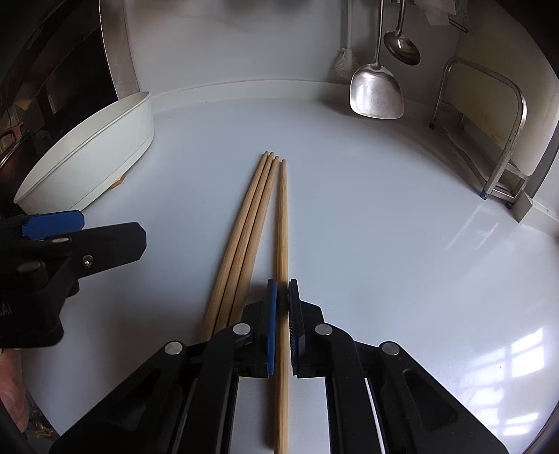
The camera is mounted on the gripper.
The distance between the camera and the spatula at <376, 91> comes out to 25 centimetres.
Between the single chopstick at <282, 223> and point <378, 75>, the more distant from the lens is point <378, 75>.
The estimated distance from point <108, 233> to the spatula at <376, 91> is 37 centimetres.
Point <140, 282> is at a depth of 13 centimetres.
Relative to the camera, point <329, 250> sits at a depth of 15 centimetres.
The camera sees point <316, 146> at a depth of 24 centimetres.
